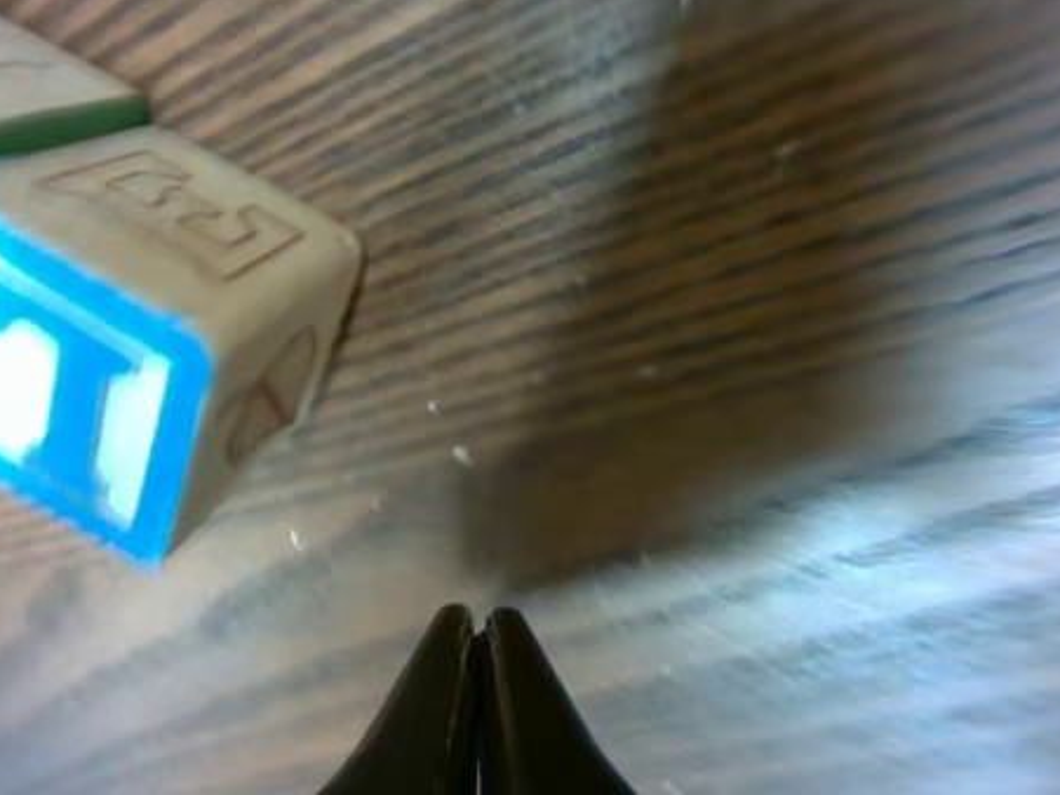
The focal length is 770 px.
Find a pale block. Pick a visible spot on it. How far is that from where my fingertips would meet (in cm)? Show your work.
Where the fingertips would meet: pixel (473, 648), depth: about 9.5 cm
Pale block: pixel (139, 281), depth: about 6.8 cm
Ahead = object depth - fingertip depth = 6.8 - 9.5 = -2.7 cm
Right of the fingertips: about -3.0 cm
Down from the fingertips: about -4.3 cm
Straight-line distance = sqrt(ahead^2 + right^2 + down^2) = sqrt((-2.7)^2 + (-3.0)^2 + (-4.3)^2) = 5.9 cm
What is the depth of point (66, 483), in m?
0.08
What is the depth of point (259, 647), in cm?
12.6
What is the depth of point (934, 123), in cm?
6.6
